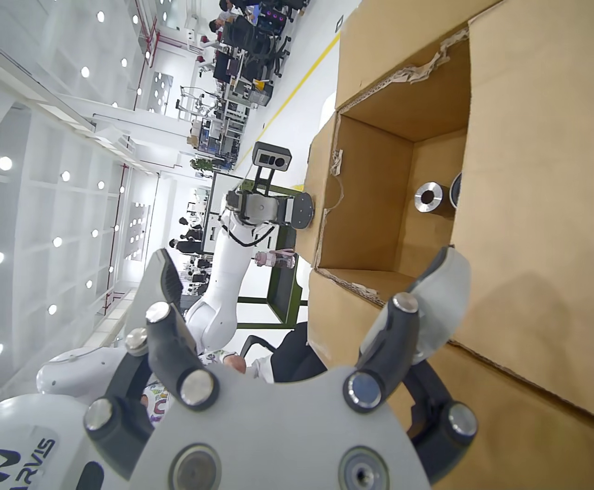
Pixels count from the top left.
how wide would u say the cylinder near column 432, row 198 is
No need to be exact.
4 centimeters
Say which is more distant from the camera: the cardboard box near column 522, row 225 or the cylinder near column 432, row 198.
My answer is the cylinder.
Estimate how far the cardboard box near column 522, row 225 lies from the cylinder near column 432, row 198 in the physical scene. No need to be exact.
Somewhere around 19 centimeters.
